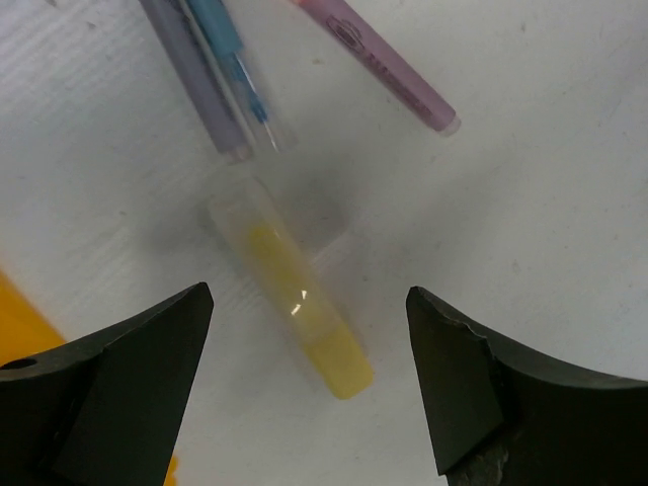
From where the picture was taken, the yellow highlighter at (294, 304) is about 17.6 centimetres away.
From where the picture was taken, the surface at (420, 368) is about 12.7 centimetres away.
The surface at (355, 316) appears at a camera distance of 20.1 centimetres.
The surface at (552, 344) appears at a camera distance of 25.0 centimetres.
